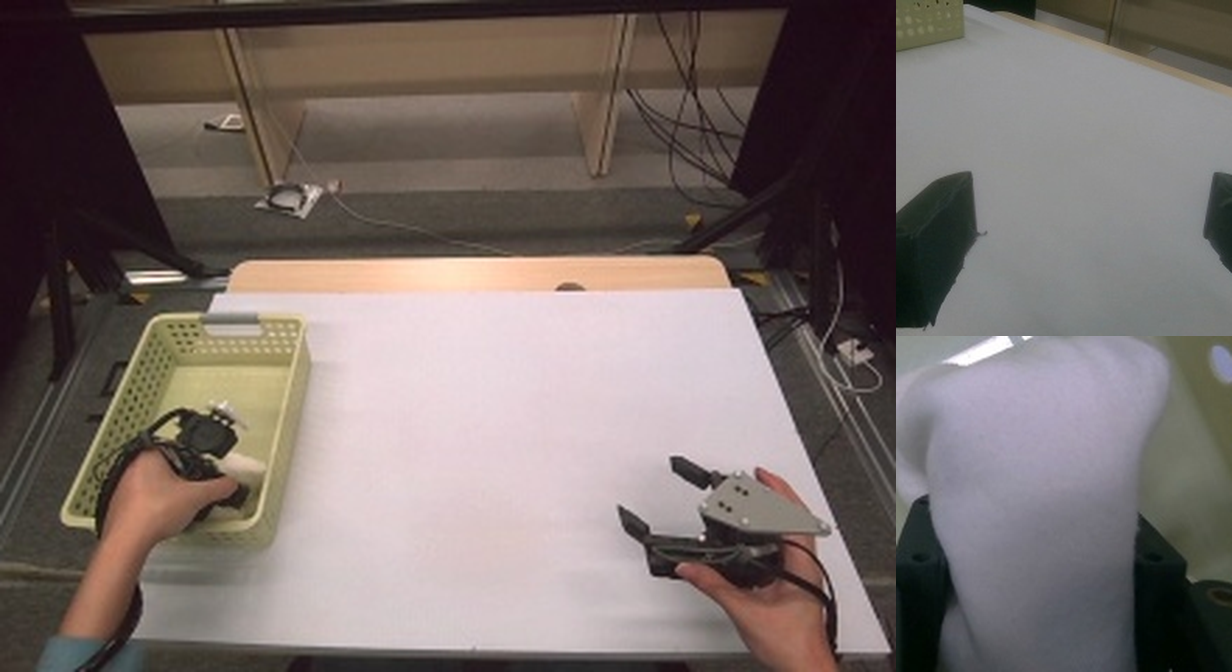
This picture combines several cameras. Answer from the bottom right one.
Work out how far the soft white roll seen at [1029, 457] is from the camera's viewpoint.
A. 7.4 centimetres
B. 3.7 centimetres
A
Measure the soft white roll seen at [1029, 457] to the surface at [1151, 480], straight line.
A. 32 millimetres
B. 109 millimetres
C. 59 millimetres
C
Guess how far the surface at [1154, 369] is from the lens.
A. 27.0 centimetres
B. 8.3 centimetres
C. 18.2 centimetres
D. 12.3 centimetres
B
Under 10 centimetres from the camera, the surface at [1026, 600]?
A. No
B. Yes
B
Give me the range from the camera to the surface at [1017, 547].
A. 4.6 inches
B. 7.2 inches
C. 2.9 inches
C
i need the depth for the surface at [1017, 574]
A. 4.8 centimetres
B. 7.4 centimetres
B
